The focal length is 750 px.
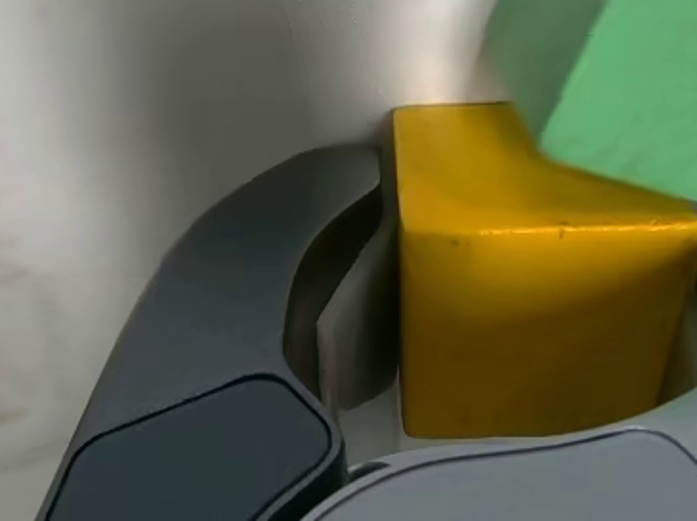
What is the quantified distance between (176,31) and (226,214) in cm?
3.6

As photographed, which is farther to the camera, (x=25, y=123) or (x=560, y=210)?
(x=25, y=123)

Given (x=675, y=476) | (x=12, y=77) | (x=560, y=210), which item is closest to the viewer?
(x=675, y=476)

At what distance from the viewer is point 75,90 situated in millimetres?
124

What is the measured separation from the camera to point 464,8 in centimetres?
11.8

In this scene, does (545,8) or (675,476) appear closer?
(675,476)

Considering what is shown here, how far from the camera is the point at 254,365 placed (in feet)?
0.256

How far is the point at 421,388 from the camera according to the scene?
104mm

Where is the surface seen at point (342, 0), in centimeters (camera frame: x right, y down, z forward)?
(-0.1, -4.1, 11.7)

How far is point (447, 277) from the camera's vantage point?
94mm

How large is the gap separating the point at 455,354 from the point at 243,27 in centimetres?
6.2

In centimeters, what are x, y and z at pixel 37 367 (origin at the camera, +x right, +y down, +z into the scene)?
(-6.5, 2.2, 15.8)

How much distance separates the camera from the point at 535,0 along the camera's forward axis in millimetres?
100

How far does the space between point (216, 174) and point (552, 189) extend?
0.062 m

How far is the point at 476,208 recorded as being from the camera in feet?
0.311

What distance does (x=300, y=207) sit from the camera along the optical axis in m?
0.101

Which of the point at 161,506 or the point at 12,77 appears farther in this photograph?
the point at 12,77

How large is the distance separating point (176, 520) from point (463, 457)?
25 millimetres

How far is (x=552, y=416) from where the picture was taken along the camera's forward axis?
10.6 cm

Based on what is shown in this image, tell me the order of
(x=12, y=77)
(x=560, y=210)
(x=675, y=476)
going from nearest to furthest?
1. (x=675, y=476)
2. (x=560, y=210)
3. (x=12, y=77)

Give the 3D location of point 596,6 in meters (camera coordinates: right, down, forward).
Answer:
(0.028, -0.028, 0.081)

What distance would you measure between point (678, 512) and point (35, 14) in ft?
0.366

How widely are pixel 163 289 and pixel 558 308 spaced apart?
5.0 centimetres
